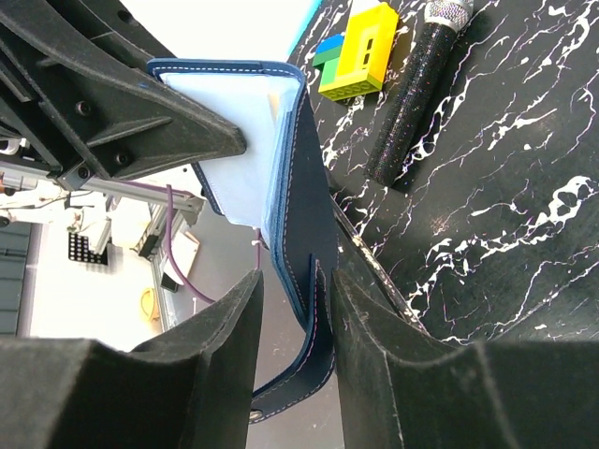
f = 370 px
Operator: The spot at pixel (344, 195) is it farther from camera than the card holder at (304, 178)? Reply YES or NO.
Robot: YES
Operator: The spot at pixel (518, 269) is it farther from camera than the spot at pixel (284, 108)? Reply YES or NO.
Robot: YES
Operator: The spot at pixel (287, 230) is it farther from camera than the spot at pixel (56, 238)? Reply YES or NO.
Robot: NO
Operator: The spot at pixel (65, 208) is it farther from camera than the spot at pixel (346, 146)? Reply YES or NO.
Robot: YES
Operator: How far is the spot at pixel (344, 195) away from the card holder at (304, 178) in meters? Round it.
Robot: ~0.38 metres
